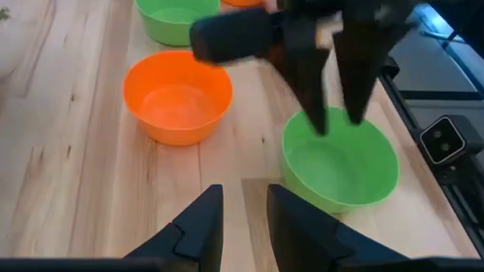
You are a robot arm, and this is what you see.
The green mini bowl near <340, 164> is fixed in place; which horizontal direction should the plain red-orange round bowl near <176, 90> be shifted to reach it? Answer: right
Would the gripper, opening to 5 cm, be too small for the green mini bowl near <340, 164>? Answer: yes
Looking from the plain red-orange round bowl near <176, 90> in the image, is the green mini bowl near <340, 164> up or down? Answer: down
